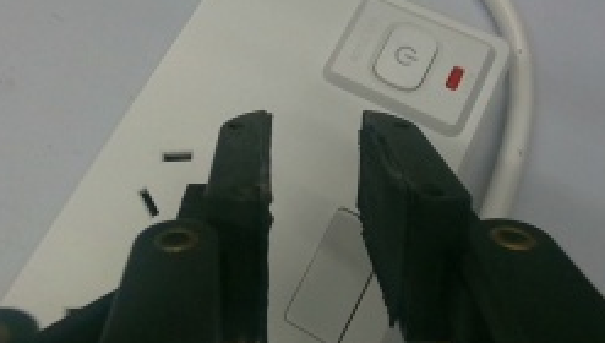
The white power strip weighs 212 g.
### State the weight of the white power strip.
The white power strip weighs 212 g.

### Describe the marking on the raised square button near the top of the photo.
It has a power symbol, a broken circle with a short line at the gap.

### Which has the larger depth value, point (143, 275) or point (202, 177)? Answer in JSON.
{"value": "point (202, 177)"}

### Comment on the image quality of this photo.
Soft, low-resolution and slightly dim

### Which sits further from the lens, point (28, 89) or the power button seen at (407, 57)? Answer in JSON.
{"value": "point (28, 89)"}

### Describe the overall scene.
A white power strip lies on a pale surface, with a white cable running along its right side. Two dark gripper fingers reach in from the bottom of the view, spread apart above the strip.

